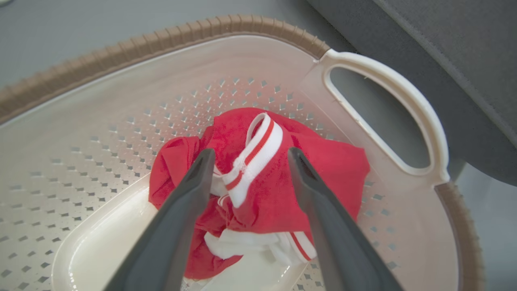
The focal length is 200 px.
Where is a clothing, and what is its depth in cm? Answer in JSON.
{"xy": [253, 220], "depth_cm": 12.8}
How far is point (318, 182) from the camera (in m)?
0.08
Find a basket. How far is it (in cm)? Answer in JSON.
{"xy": [92, 114], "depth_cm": 11.6}
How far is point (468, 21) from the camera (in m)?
0.19
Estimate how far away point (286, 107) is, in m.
0.18
